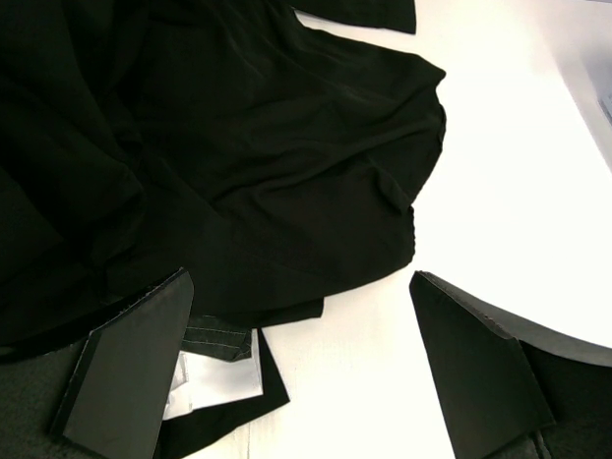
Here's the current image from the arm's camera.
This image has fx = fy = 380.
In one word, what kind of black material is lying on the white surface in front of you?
Fabric
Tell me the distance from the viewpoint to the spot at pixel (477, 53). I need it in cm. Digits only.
54.4
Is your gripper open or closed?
It is open.
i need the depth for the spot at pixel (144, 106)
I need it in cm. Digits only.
33.6
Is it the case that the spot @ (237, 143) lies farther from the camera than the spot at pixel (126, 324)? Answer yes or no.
yes
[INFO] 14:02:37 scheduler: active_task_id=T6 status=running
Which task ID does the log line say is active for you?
The active task ID is T6.
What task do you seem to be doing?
You seem to be handling laundry, perhaps to fold or sort it.
